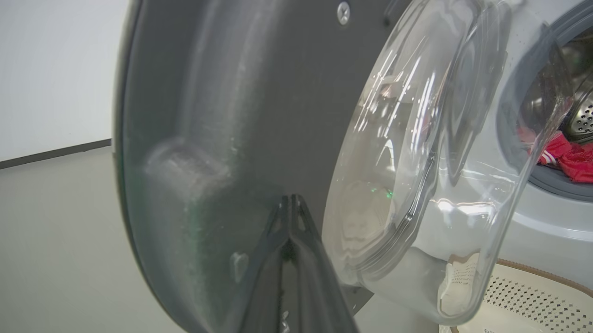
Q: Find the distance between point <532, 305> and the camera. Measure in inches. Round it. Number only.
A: 17
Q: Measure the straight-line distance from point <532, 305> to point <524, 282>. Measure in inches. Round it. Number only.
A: 3
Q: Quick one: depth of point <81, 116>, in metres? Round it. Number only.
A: 1.13
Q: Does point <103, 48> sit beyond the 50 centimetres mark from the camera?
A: yes
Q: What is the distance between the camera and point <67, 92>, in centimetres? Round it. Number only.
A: 105
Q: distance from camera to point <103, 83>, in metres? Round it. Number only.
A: 1.10
